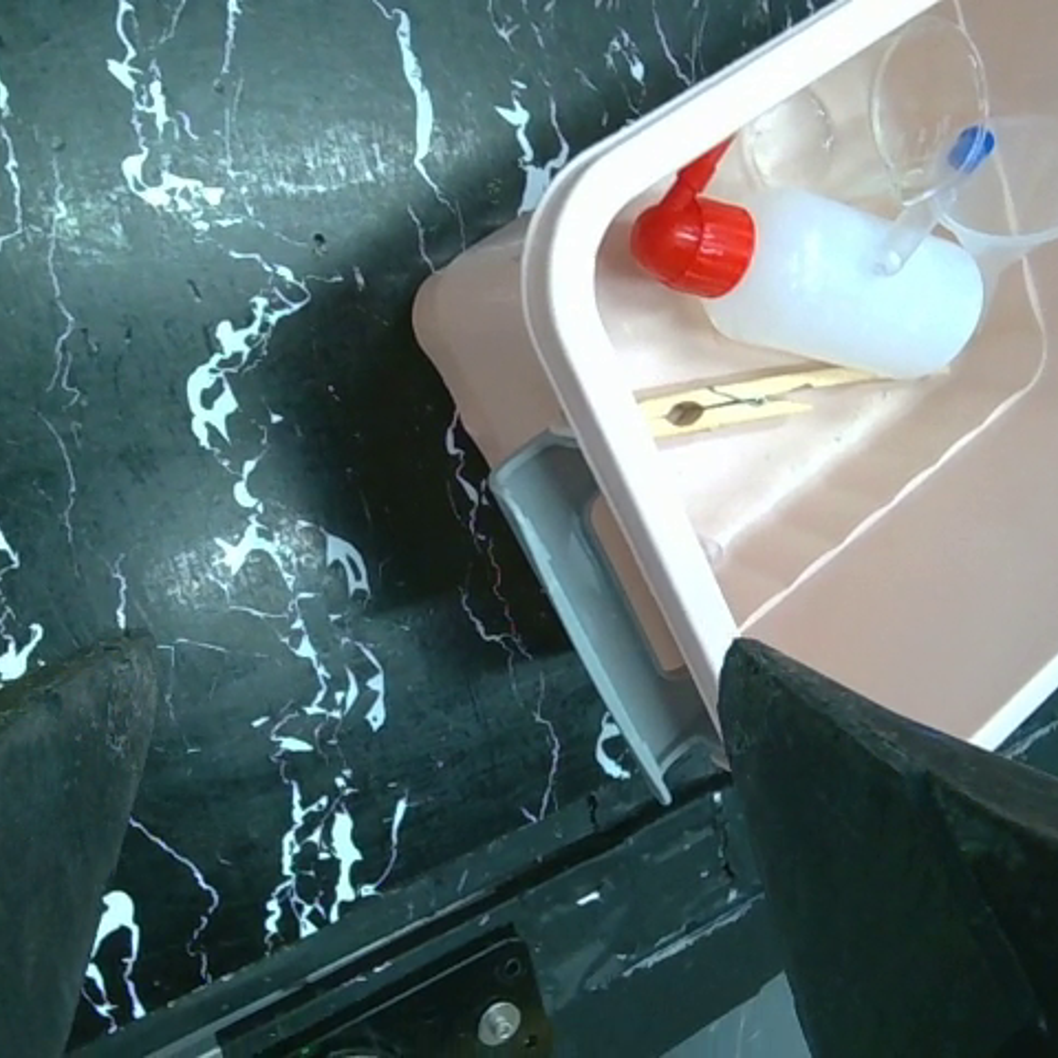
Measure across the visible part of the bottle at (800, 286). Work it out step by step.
Real size ≈ 5.5 cm
Edges: (773, 347), (838, 202)
Apparent size = √((838 - 773)² + (347 - 202)²) = 159 px
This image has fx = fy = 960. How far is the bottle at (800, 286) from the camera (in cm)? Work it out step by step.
Depth = focal length × real size / apparent size = 960 × 5.5 / 159 = 33.2 cm
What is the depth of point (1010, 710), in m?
0.29
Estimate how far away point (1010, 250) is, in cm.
37.8
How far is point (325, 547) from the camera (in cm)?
34.3
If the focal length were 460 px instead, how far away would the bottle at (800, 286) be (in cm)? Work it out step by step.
Depth = focal length × real size / apparent size = 460 × 5.5 / 159 = 15.9 cm
